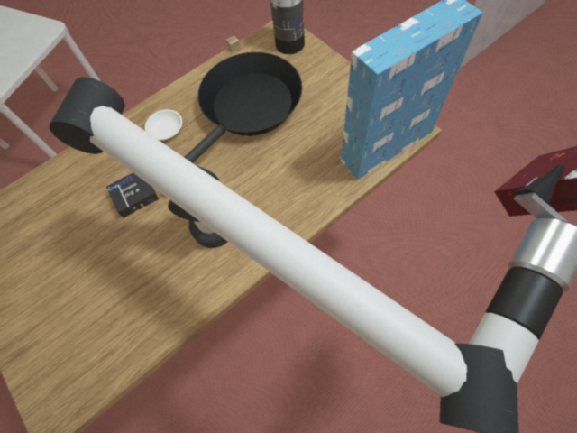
measured depth of the bowl at (163, 124) (inches) = 35.4
measured depth of the surface at (444, 93) (inches) = 28.5
measured depth of the pan at (247, 96) (inches) = 36.2
measured depth of the box at (131, 194) (inches) = 31.2
measured depth of the surface at (26, 30) (inches) = 58.2
measured depth of the surface at (473, 49) (inches) = 70.6
the surface at (233, 264) depth beyond the surface at (446, 346) (inches) = 14.8
the surface at (3, 382)-the surface at (136, 207) closer to camera = surface at (136, 207)
